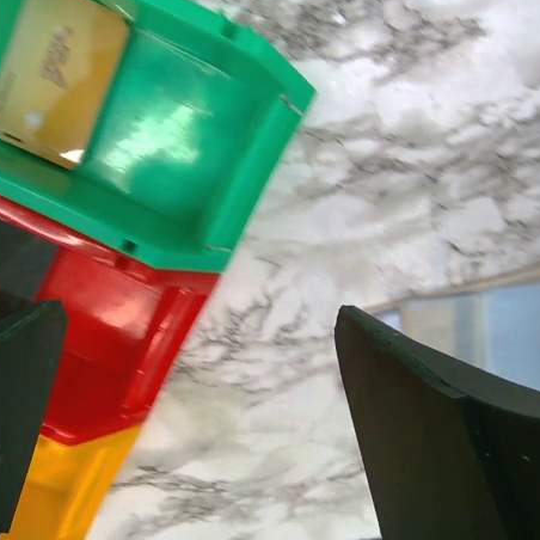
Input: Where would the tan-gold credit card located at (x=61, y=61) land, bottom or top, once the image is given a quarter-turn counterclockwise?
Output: bottom
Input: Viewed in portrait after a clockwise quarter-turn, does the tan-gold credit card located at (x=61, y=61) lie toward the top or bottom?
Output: top
